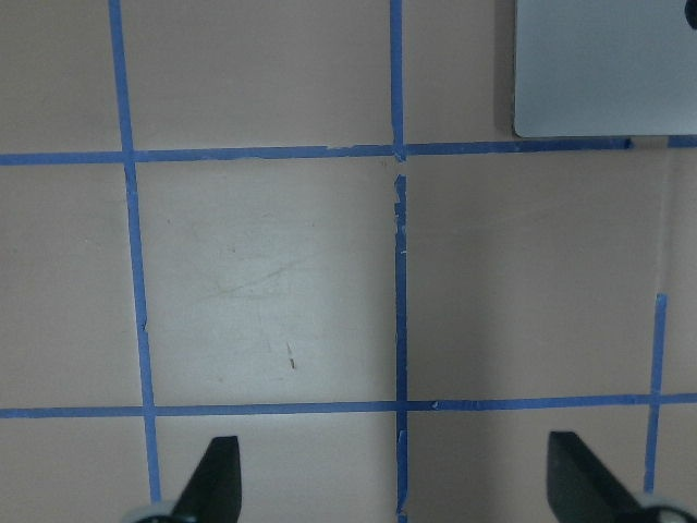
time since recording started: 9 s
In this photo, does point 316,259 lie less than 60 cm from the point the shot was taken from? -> yes
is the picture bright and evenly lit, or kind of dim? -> it's kind of dim, with soft shadows across the surface.
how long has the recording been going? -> it's been going for 9 s.
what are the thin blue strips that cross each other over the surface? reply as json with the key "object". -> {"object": "blue tape"}
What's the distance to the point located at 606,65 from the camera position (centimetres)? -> The distance from the camera to the point located at 606,65 is 42.8 cm.
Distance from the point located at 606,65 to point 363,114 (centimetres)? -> Point 363,114 and the point located at 606,65 are 21.0 cm apart.
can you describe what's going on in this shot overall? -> it's a view down onto a beige surface marked into a grid with strips of blue tape, some of them torn or broken. two dark gripper fingers poke in at the bottom, and a flat grey panel with rounded corners sits partly in view at the top right. nothing is being held between the fingers.
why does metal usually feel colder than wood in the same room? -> metal conducts heat away from your skin faster than wood does.
